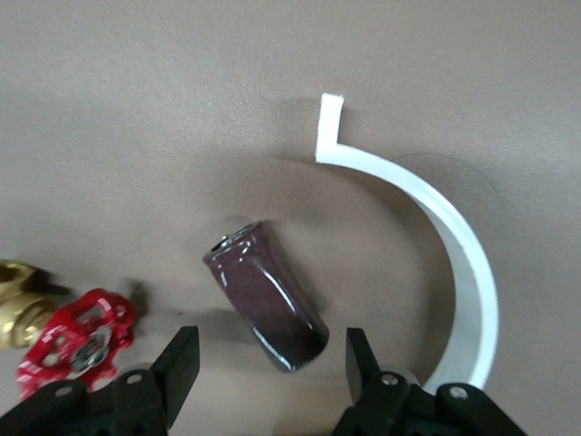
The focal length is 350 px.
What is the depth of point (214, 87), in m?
0.152
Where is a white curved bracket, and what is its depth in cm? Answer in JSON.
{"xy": [454, 245], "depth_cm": 14.9}
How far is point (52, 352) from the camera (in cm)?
13.2
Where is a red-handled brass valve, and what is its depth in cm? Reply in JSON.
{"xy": [68, 331], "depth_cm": 13.2}
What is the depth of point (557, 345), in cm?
17.5
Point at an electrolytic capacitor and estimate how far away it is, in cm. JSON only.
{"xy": [267, 296], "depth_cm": 14.4}
